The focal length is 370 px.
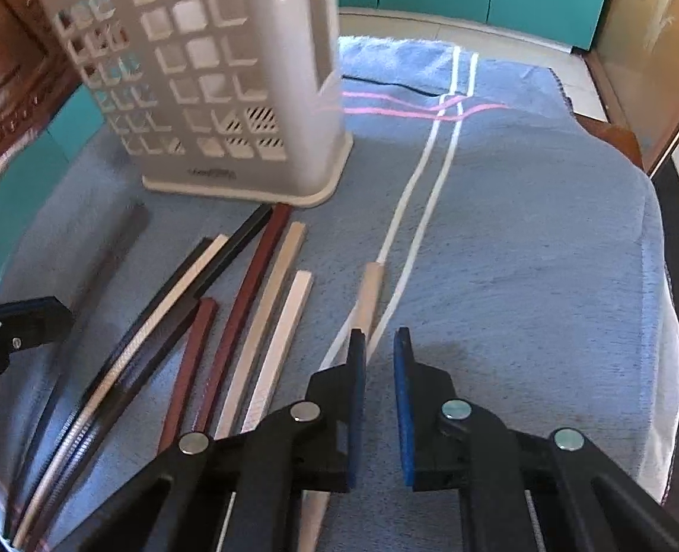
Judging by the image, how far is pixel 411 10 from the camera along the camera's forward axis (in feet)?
3.60

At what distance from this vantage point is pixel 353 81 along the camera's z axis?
232mm

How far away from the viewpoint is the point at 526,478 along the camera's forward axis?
2.39 inches

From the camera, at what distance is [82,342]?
6.31 inches

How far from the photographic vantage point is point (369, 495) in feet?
0.39

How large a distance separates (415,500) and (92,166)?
26.9 cm

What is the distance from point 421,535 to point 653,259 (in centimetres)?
16.1

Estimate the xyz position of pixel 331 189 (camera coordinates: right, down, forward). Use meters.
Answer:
(-0.004, -0.045, 0.187)

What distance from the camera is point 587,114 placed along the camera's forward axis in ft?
2.76

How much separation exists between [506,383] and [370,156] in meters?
0.14

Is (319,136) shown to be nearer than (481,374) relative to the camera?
No

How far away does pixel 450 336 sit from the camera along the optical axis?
139 millimetres

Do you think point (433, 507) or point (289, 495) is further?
point (433, 507)

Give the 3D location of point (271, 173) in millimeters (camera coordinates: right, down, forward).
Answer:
(-35, -50, 174)

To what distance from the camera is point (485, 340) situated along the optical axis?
13.5 cm

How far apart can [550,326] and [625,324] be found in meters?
0.04

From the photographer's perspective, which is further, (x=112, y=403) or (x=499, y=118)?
(x=499, y=118)
